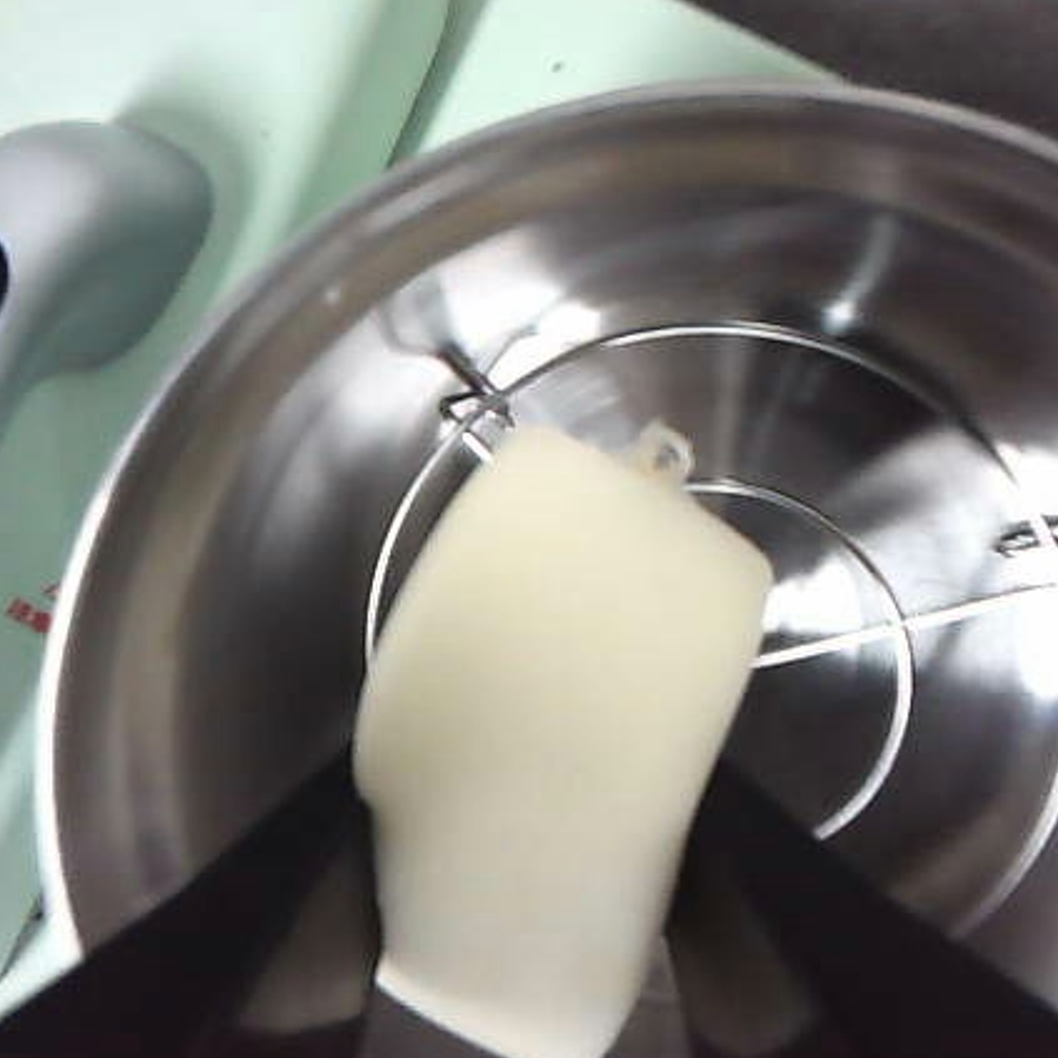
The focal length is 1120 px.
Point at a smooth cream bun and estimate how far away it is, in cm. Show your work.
Position in the image: (551, 759)
Opposite edges: (438, 1023), (632, 460)
Size in the image = sqrt((632 - 438)^2 + (1023 - 460)^2) = 595 px
Physical size: about 5.6 cm
Depth = focal length * physical size / size in the image = 1120 * 5.6 / 595 = 10.5 cm
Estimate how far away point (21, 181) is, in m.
0.15
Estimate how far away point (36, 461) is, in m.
0.18
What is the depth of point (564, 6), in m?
0.17
